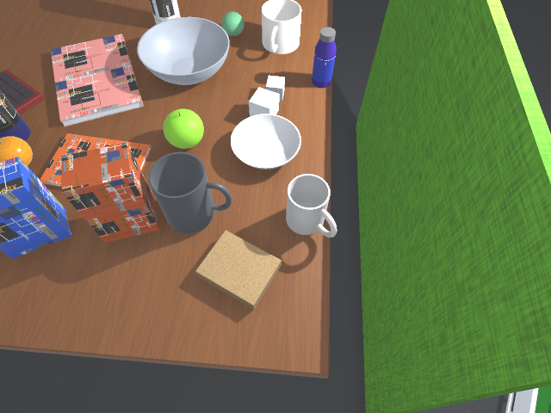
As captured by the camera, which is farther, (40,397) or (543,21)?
(543,21)

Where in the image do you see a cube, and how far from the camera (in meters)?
(276, 85), 0.798 meters

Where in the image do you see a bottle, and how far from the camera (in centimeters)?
[324, 58], 78.2 centimeters

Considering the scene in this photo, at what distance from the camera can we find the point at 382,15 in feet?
7.094

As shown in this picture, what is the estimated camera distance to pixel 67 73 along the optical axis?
0.841 m

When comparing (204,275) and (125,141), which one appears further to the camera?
(125,141)

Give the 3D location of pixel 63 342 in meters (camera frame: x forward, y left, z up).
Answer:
(0.565, 0.311, -0.200)

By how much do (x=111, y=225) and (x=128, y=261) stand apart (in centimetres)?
6.7

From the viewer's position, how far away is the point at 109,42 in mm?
896

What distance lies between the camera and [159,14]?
2.975ft

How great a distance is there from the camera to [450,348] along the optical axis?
0.610m

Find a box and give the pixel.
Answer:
(109,192)

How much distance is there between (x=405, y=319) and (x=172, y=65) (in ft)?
2.518

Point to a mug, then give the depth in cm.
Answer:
(182, 181), 66.7 cm

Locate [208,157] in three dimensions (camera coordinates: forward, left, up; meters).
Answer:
(0.745, 0.129, 0.096)

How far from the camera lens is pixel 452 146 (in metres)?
0.661

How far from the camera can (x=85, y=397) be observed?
3.804 ft

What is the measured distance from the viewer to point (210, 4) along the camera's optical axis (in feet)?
3.296

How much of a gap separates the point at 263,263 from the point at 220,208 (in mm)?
120

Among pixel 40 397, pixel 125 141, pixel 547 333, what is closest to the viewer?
pixel 547 333

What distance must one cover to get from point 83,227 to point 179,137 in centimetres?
22.9
